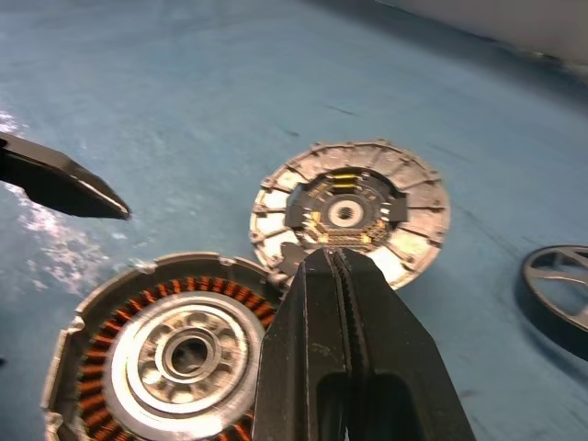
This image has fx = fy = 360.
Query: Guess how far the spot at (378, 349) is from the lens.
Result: 63 millimetres
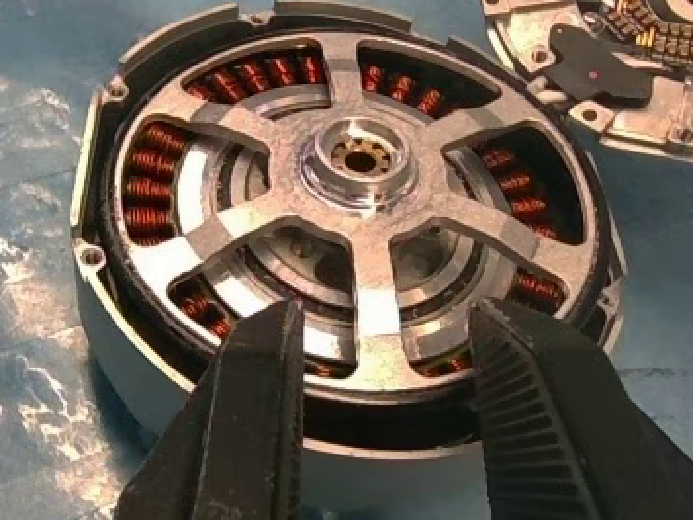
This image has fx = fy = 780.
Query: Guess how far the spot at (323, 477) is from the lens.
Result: 108 millimetres
